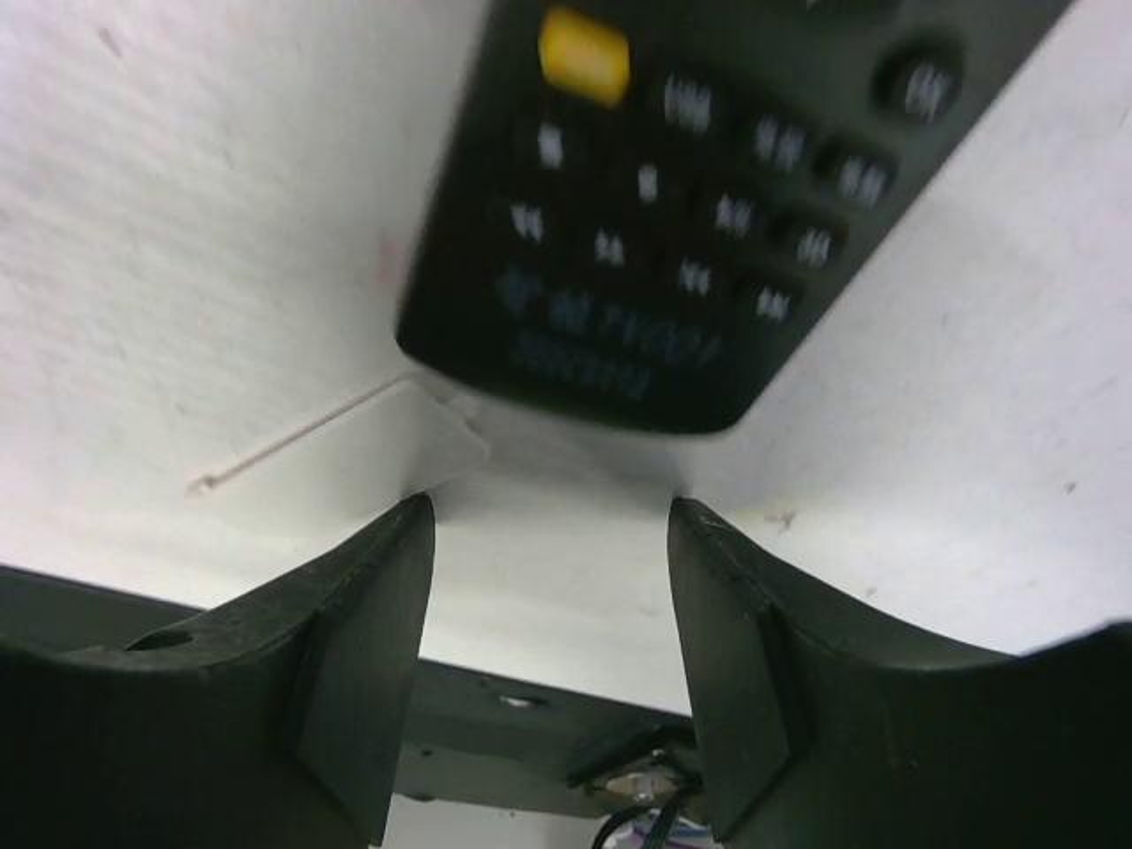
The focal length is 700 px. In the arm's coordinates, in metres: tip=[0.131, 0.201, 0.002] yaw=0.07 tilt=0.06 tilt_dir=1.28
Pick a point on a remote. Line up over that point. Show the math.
Remote: pixel (674, 175)
Going straight down, the gripper lands at: (548, 507)
Offset right in the image ≈ 0.012 m
Offset up in the image ≈ 0.089 m
Image right, in the arm's axes = (cos(yaw), sin(yaw)) = (cos(0.07), sin(0.07)) = (0.998, 0.070)
Image up, in the arm's axes = (-sin(yaw), cos(yaw)) = (-0.070, 0.998)
Move = offset right × image right + offset up × image up = 0.012 × (0.998, 0.070) + 0.089 × (-0.070, 0.998) = (0.006, 0.090) m
Target = tip + move = (0.131, 0.201) + (0.006, 0.090) = (0.137, 0.291) m
Length of the move = √(0.006² + 0.090²) = 0.090 m
Lined up to begin with (within 0.02 m)? 0.090 ≥ 0.02, so no
